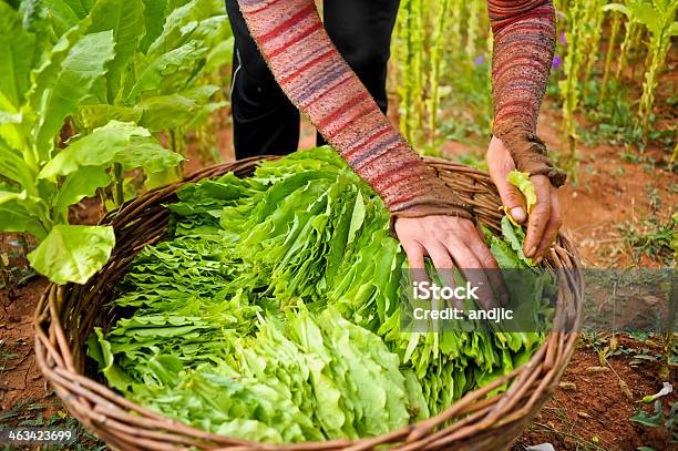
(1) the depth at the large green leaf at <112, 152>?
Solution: Maybe 157.3 cm.
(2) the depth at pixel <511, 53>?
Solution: Maybe 177.3 cm.
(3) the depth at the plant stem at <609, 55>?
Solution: Maybe 294.3 cm.
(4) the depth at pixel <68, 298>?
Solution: Maybe 160.4 cm.
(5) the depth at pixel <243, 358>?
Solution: Maybe 156.5 cm.
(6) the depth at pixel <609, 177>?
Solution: Maybe 270.0 cm.
